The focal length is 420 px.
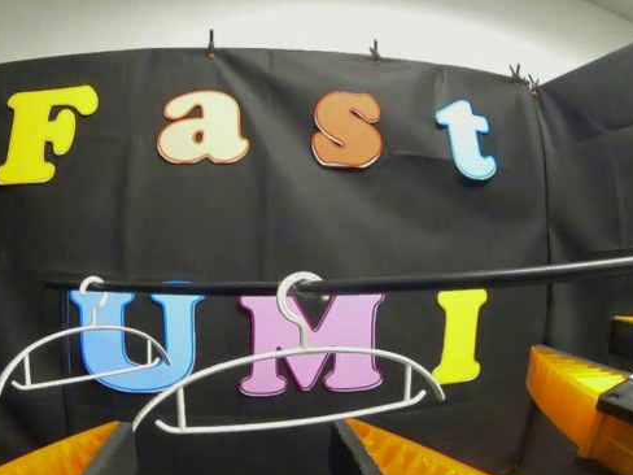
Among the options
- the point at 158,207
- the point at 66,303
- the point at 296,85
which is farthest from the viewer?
the point at 296,85

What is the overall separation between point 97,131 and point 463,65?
4.079 ft

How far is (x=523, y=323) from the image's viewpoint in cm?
111.5

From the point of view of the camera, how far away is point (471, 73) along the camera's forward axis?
1247 millimetres

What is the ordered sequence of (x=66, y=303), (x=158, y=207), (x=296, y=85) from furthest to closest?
(x=296, y=85) → (x=158, y=207) → (x=66, y=303)

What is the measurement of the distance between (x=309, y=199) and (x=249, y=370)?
50.8cm

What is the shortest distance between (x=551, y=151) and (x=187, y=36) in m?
1.265

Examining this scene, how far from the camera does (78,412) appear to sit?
0.819 m

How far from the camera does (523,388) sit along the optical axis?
1087 millimetres

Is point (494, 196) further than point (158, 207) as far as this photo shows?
Yes

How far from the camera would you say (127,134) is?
1003mm

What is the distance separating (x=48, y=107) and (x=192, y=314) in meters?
0.795

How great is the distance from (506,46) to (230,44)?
129.3 cm

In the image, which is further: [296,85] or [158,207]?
[296,85]

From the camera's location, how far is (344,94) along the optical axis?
3.769ft

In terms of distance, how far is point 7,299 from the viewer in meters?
0.838

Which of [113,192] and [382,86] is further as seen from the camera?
[382,86]

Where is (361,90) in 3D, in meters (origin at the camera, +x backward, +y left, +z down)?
(-1.163, -0.148, -0.492)

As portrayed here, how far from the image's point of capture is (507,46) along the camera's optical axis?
1604 millimetres

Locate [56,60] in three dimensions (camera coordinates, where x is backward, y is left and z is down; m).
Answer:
(-0.998, 0.784, -0.644)

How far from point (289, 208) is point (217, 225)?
19.0cm

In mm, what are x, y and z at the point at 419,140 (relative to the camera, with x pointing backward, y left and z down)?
(-1145, -306, -310)

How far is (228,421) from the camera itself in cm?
89.9
